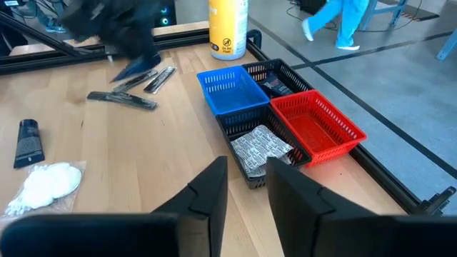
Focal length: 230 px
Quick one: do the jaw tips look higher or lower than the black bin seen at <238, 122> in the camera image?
lower

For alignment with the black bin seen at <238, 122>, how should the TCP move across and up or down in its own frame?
right by 1.3 centimeters, then down by 9.5 centimeters

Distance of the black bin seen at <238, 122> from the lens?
46.0 centimeters

